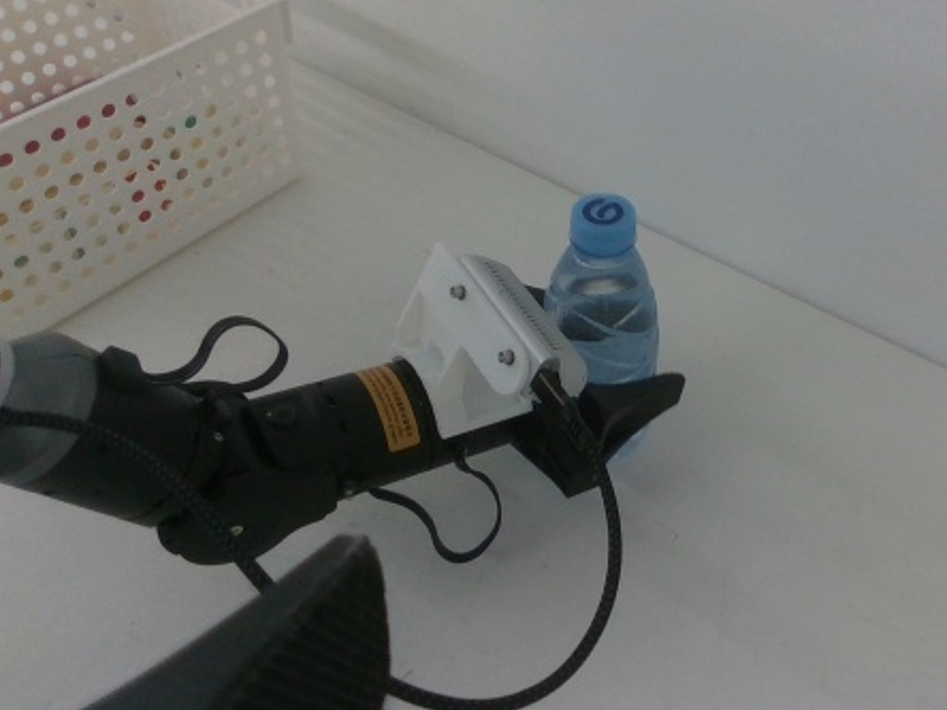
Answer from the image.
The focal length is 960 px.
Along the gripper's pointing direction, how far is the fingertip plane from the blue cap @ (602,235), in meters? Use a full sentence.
The fingertips would draw level with the blue cap @ (602,235) after a forward move of 0.323 meters.
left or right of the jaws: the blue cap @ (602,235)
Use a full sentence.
With the gripper as reference, the blue cap @ (602,235) sits to the left.
